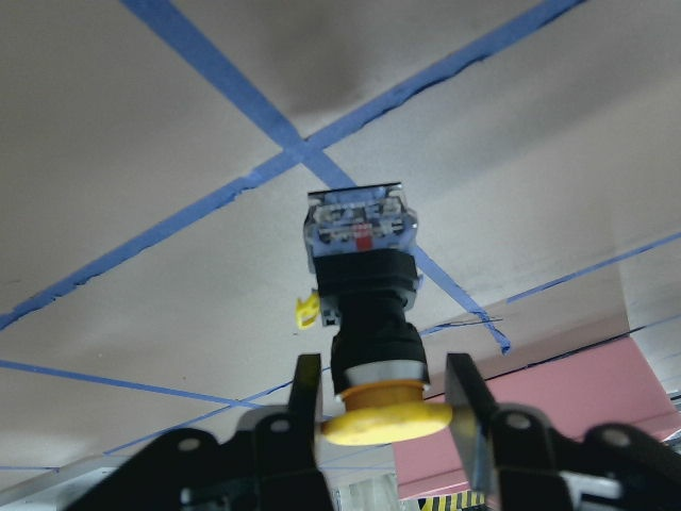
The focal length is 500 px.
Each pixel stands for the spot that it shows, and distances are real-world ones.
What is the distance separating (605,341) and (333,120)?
1.592ft

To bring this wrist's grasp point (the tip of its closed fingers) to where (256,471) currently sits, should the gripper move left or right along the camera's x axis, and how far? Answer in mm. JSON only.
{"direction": "left", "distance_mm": 28}

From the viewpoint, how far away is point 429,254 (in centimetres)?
28.4

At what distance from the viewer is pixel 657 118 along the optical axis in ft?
0.711

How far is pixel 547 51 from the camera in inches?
6.73

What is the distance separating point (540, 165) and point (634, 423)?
0.398m

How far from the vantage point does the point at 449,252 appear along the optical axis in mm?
288

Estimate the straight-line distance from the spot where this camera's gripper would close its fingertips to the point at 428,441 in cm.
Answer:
46.8

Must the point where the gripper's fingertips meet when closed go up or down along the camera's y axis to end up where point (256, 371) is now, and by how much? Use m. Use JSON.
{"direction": "down", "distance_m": 0.055}

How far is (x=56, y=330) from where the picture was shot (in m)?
0.274

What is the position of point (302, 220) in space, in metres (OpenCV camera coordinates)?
(-0.021, -0.015, 0.230)

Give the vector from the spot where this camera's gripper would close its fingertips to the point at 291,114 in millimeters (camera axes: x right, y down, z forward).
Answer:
(-32, -87, 14)

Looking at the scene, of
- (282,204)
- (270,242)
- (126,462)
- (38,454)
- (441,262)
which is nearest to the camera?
(126,462)

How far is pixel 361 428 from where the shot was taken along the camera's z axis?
130 mm

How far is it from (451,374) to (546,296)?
269 millimetres

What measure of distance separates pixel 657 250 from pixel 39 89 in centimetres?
37.1

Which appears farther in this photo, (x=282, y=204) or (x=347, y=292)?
(x=282, y=204)

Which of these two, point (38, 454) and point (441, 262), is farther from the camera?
point (38, 454)

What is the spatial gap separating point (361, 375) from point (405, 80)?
0.329 ft

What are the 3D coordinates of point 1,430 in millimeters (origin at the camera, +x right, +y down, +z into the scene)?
(-282, 143, 401)

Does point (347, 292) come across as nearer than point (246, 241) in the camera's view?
Yes

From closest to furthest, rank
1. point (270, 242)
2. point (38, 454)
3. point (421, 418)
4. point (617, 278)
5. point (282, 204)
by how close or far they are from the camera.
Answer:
point (421, 418) < point (282, 204) < point (270, 242) < point (617, 278) < point (38, 454)

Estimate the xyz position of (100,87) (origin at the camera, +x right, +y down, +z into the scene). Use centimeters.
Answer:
(-7.5, -5.0, 14.9)

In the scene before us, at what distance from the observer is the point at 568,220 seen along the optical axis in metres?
0.283

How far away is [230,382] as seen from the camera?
40.9cm

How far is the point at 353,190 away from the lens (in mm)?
160

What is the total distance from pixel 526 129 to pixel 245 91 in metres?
0.116
